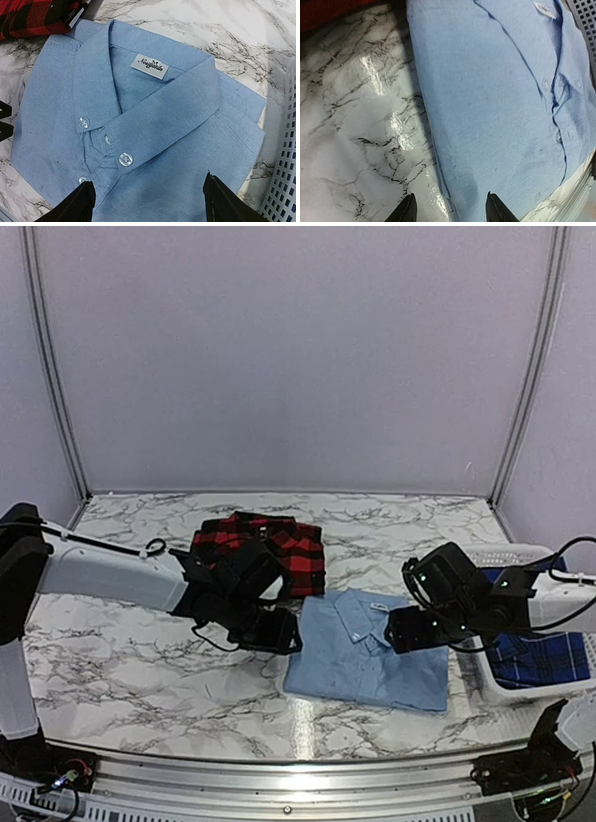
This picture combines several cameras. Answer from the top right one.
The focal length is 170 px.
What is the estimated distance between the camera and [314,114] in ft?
0.274

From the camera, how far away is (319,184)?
82mm

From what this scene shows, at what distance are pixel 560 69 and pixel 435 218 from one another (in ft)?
0.605

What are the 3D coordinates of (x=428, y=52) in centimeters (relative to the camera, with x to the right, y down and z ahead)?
(-1.0, -3.2, 8.6)

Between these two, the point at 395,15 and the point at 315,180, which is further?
the point at 395,15

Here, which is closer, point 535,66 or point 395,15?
point 395,15

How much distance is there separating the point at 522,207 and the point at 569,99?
0.422 ft

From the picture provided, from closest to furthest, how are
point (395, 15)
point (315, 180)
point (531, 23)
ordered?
point (315, 180) < point (395, 15) < point (531, 23)

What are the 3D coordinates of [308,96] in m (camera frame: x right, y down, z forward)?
(-0.090, -0.010, 0.082)

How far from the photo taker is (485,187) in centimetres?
11.1

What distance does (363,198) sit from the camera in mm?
95

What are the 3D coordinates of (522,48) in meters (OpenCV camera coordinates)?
(0.060, -0.051, 0.120)

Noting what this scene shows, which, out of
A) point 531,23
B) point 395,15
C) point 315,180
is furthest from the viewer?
point 531,23

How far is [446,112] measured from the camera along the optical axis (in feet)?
0.308

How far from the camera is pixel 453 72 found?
0.309 ft

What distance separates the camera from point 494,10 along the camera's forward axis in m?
0.109

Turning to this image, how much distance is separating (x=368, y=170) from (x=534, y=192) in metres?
0.147

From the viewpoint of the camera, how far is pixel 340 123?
0.298 ft

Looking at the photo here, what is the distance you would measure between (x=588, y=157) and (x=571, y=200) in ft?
0.297

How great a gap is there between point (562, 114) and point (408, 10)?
17.4cm

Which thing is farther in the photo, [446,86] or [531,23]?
[531,23]

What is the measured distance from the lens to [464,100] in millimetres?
99
